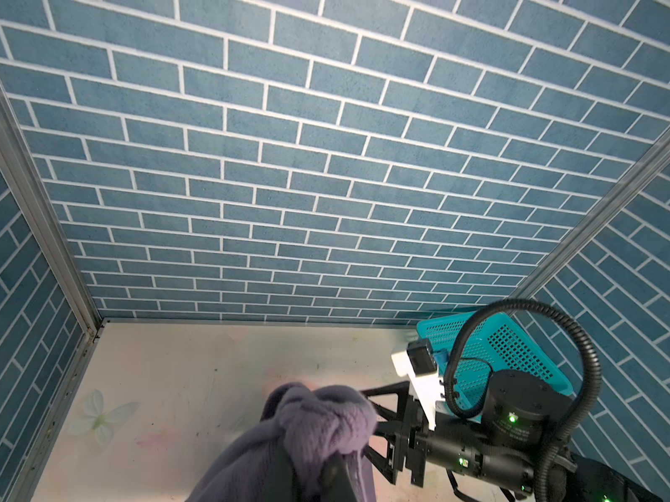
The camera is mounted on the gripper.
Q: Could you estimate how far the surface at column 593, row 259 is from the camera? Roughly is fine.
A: 76 centimetres
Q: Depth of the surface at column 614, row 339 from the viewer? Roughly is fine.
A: 72 centimetres
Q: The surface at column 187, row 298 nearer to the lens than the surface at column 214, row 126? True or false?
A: False
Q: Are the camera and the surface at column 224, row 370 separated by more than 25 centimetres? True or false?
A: True
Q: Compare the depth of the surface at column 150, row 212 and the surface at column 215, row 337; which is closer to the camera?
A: The surface at column 150, row 212
